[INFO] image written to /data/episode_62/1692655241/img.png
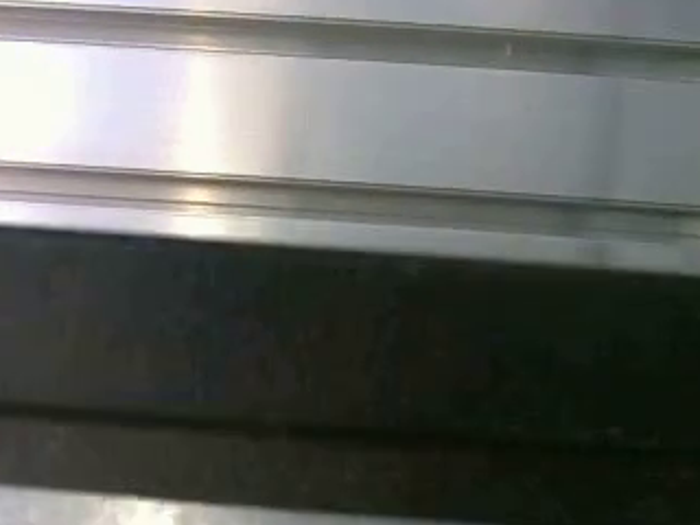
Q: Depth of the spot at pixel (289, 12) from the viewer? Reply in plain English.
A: 22 cm or so.
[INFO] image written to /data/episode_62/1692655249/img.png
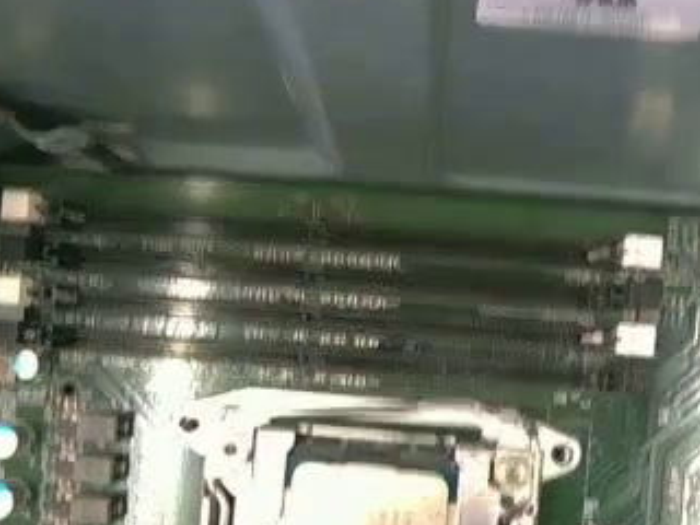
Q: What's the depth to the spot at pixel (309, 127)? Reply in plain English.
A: Roughly 19 cm from the viewpoint.
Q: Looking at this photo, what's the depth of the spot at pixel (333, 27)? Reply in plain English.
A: 13 cm.
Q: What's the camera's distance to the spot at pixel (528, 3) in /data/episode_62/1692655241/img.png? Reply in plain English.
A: Depth: 22 cm.
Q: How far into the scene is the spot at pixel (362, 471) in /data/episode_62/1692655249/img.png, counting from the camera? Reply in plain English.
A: The depth is 21 cm.
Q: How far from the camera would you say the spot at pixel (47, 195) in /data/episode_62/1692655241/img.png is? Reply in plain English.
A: About 22 cm.
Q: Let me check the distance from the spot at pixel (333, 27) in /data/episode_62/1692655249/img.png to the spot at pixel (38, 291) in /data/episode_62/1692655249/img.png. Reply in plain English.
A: About 12 cm apart.
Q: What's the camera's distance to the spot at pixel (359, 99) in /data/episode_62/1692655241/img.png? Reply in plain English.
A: Its depth is about 22 cm.
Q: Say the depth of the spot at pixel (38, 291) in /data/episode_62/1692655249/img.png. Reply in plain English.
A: 22 cm from the camera.
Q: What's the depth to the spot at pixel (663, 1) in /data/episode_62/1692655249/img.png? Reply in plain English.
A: I'd say 11 cm.
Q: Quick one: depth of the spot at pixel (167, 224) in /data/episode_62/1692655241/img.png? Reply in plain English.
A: I'd estimate 22 cm.
